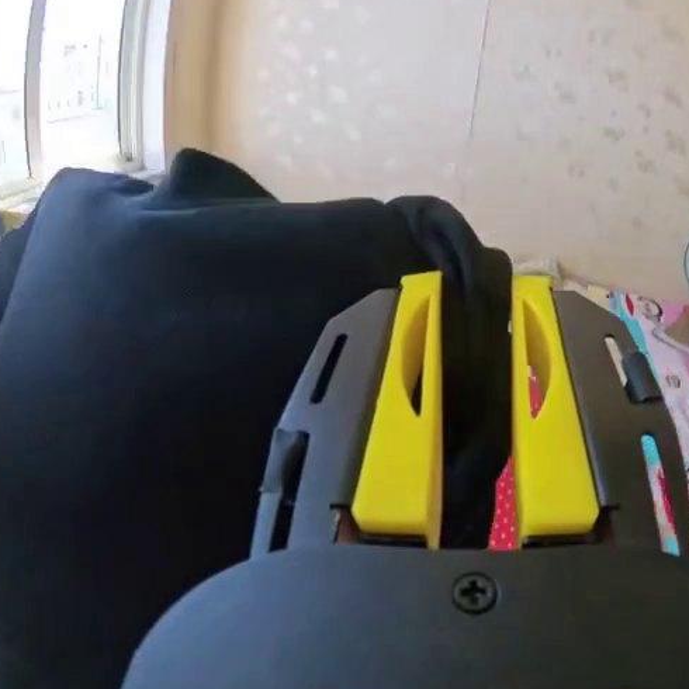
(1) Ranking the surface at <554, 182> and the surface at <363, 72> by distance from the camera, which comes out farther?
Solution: The surface at <363, 72>
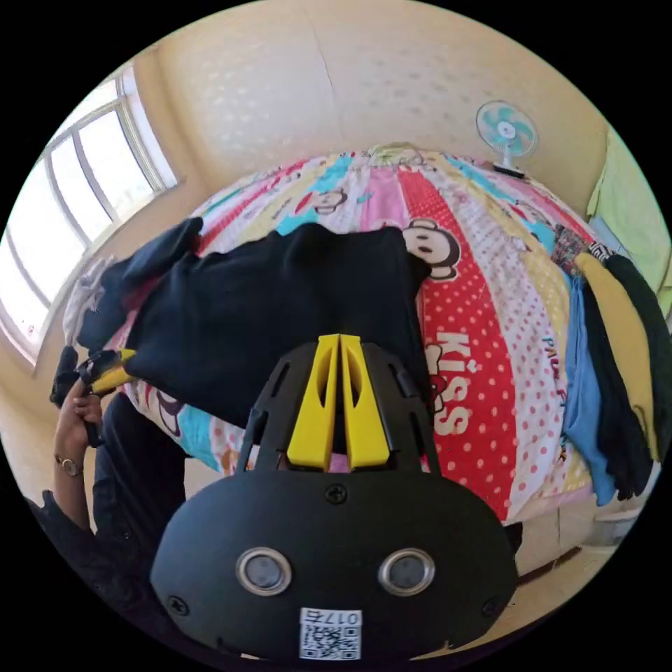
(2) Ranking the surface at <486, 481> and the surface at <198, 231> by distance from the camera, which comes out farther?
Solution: The surface at <198, 231>
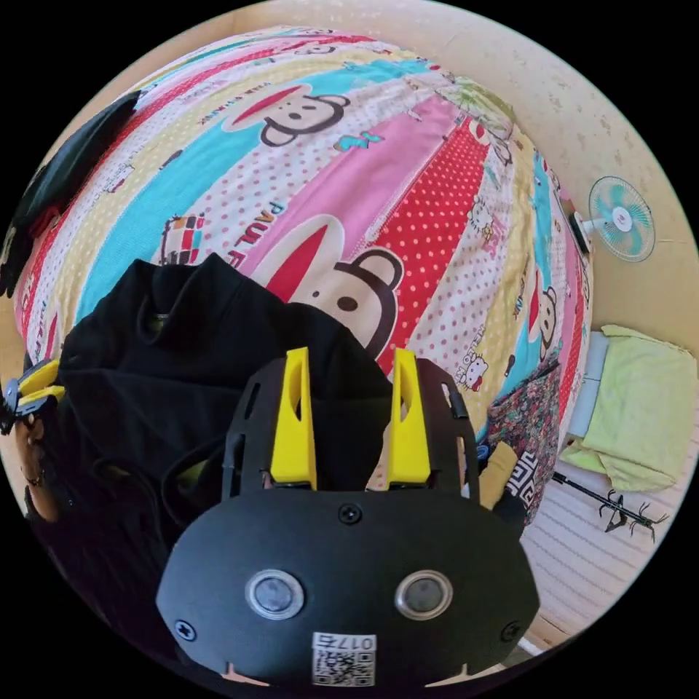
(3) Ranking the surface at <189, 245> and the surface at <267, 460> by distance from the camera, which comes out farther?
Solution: The surface at <189, 245>
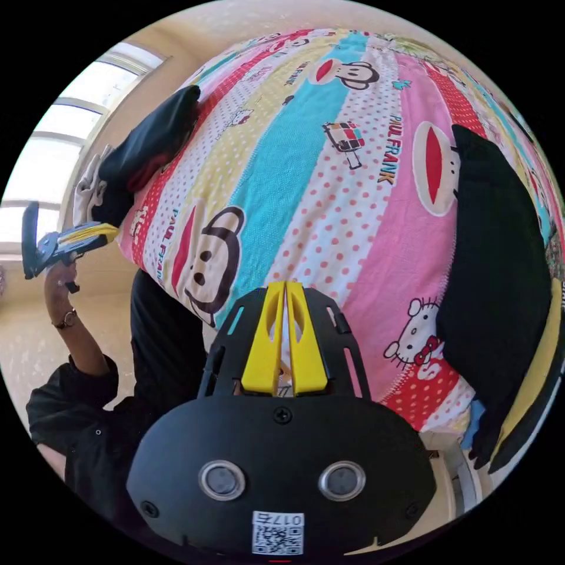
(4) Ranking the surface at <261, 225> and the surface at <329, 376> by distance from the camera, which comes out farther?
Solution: The surface at <261, 225>
